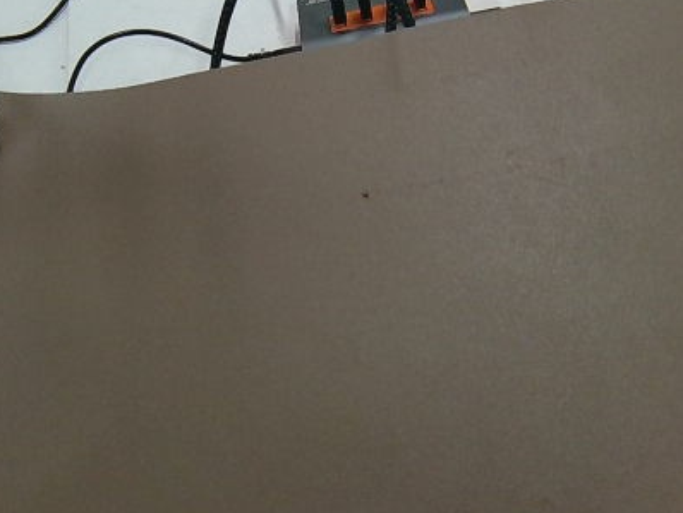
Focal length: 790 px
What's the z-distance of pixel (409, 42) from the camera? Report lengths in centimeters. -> ~34.7 cm
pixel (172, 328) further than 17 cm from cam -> Yes
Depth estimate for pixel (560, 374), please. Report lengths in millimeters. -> ~281 mm
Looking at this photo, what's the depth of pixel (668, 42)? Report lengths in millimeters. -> ~333 mm
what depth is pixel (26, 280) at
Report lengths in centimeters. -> ~31.7 cm
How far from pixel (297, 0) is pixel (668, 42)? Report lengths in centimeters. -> ~22.6 cm
